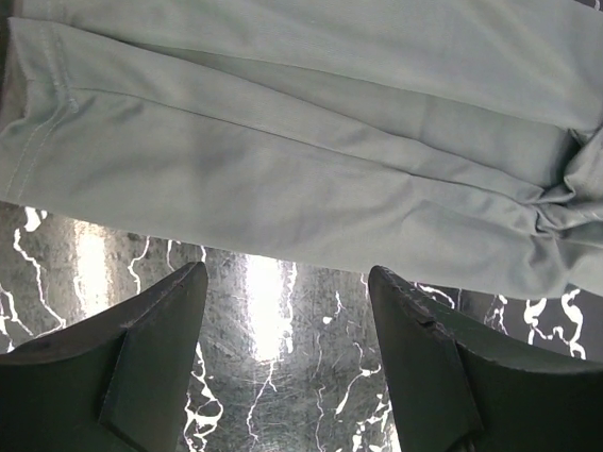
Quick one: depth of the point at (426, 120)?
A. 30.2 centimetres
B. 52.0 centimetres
A
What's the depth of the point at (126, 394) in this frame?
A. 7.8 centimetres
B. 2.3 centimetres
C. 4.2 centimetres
A
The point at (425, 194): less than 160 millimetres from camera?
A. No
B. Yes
A
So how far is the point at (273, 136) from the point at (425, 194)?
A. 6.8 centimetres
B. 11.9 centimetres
B
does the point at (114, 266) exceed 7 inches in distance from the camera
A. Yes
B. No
A
